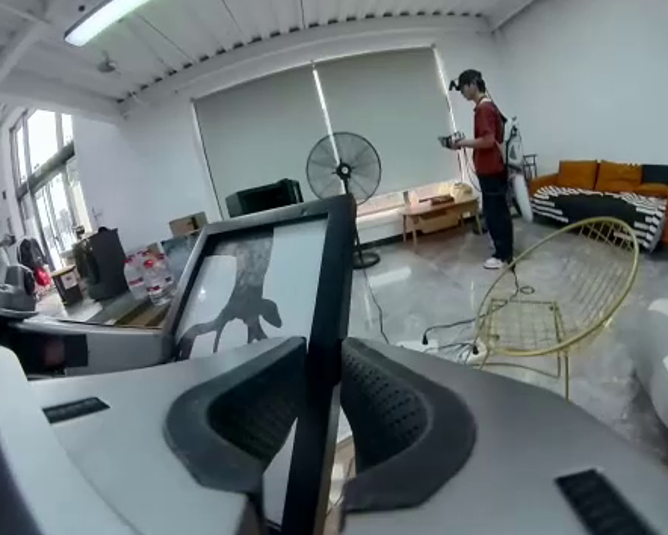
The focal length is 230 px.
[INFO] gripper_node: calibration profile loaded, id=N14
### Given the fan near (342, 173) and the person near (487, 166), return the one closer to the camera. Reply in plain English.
Of the fan near (342, 173) and the person near (487, 166), the lower depth value goes to the person.

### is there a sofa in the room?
Yes, on the right.

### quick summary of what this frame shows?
A wide-angle view past two dark gripper fingers at a black-framed picture, with a bright room behind it holding a fan, some seating and a standing person.

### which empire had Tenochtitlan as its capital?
The Aztec Empire

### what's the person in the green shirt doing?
The shirt is red; they're holding a device.

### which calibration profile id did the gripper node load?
It loaded calibration profile N14.

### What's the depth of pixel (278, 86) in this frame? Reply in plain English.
Relative to the camera, pixel (278, 86) sits at a depth of 2.29 meters.

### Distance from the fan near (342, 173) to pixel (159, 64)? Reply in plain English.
distance from pixel (159, 64) to the fan near (342, 173) is roughly 2.60 meters

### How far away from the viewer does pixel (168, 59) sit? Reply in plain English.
The camera depth at pixel (168, 59) is 1.57 meters.

